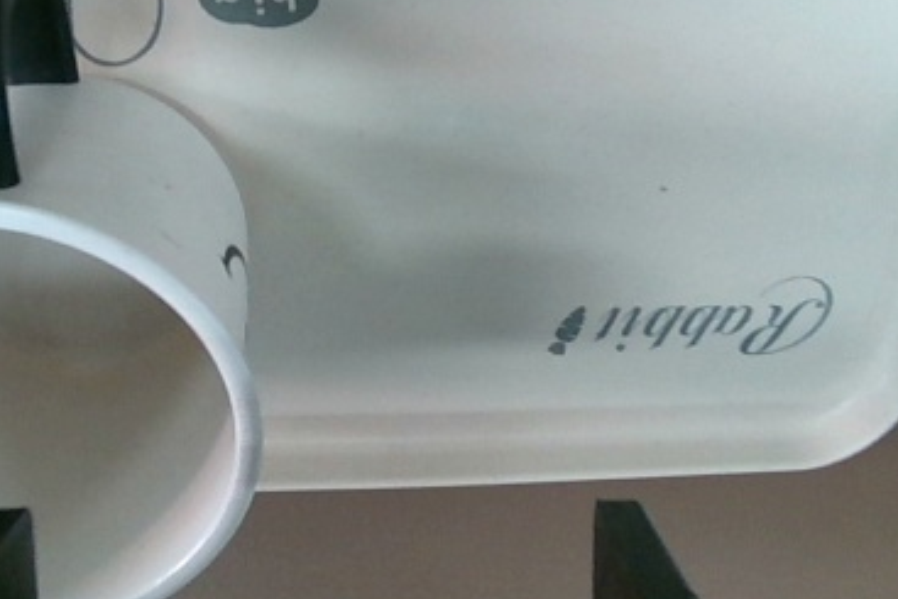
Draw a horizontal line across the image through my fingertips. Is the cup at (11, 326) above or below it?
above
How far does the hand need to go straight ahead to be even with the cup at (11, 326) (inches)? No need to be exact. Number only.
3
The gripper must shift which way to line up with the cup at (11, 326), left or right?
left
